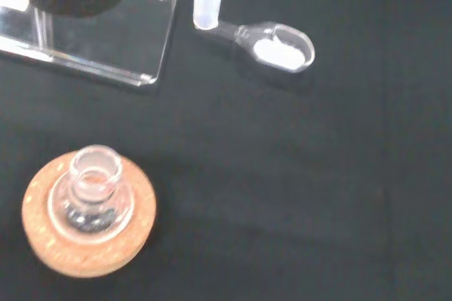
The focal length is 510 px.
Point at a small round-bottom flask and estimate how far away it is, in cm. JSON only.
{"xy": [90, 202], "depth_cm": 29.8}
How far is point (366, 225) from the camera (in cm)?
42.1
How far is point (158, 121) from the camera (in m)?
0.396
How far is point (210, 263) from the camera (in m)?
0.364
